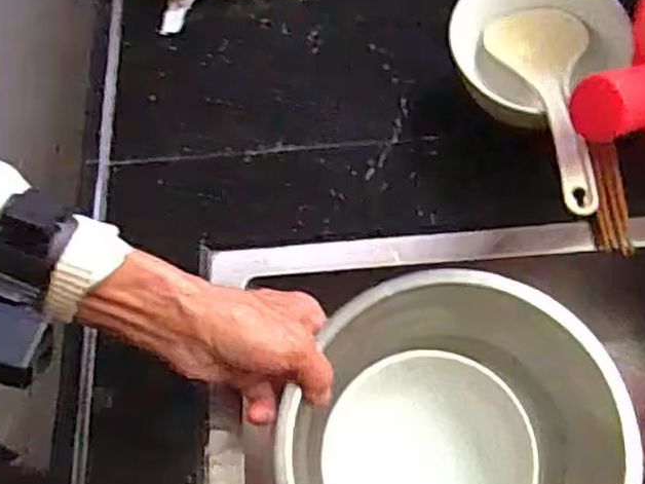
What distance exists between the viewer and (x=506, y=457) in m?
0.411

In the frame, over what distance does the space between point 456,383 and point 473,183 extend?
0.161 metres

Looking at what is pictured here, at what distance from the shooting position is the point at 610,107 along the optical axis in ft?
1.221

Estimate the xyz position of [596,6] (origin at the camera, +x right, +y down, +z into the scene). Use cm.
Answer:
(20.2, -17.3, 51.4)

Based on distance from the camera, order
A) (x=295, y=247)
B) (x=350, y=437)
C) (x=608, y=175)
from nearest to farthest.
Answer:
(x=350, y=437) → (x=608, y=175) → (x=295, y=247)

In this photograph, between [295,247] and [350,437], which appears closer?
[350,437]

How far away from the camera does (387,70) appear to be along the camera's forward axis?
572 mm

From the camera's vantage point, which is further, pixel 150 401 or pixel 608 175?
pixel 150 401

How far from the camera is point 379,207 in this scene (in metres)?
0.521

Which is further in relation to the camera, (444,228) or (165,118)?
(165,118)

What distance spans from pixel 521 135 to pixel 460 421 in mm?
223

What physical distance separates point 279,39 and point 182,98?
9.2 centimetres

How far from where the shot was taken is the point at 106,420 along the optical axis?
55.9 cm

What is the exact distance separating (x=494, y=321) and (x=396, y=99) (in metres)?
0.204

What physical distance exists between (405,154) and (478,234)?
8.3cm

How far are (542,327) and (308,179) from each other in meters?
0.203

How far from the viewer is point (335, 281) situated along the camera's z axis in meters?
0.500

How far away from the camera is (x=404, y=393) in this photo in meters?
0.428

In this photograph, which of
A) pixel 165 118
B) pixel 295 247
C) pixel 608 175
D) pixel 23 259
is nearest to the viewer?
pixel 23 259

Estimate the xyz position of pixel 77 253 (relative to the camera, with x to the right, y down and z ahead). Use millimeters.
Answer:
(-124, 6, 379)

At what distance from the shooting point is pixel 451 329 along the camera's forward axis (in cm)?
45.8

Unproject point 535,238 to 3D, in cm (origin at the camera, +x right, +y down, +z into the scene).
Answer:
(15.3, -0.2, 49.8)

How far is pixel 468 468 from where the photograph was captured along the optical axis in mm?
413
